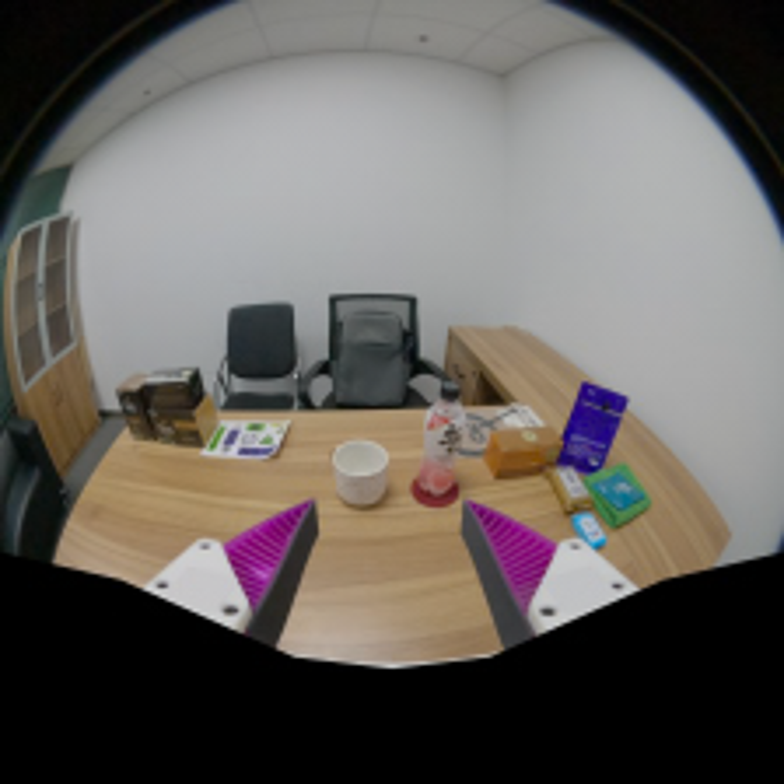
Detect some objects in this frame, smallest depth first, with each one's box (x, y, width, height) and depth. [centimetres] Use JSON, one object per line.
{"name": "blue and white packet", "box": [570, 511, 36, 39], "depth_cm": 42.3}
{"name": "clear plastic bottle", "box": [416, 382, 50, 115], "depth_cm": 44.8}
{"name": "small yellow box", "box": [546, 466, 49, 48], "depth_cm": 50.6}
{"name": "black and brown box", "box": [116, 374, 42, 67], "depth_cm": 51.4}
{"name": "green packet", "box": [584, 466, 67, 62], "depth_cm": 52.2}
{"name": "red round coaster", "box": [410, 480, 48, 28], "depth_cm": 52.2}
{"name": "black and brown box", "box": [483, 427, 81, 53], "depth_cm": 53.3}
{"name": "purple pouch", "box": [556, 382, 70, 90], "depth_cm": 54.0}
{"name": "white ceramic cup", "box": [332, 441, 56, 67], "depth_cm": 54.2}
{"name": "black and brown box", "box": [147, 396, 70, 52], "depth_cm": 56.1}
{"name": "black office chair", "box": [298, 294, 150, 116], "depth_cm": 138.0}
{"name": "black office chair", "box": [217, 301, 81, 109], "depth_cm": 144.0}

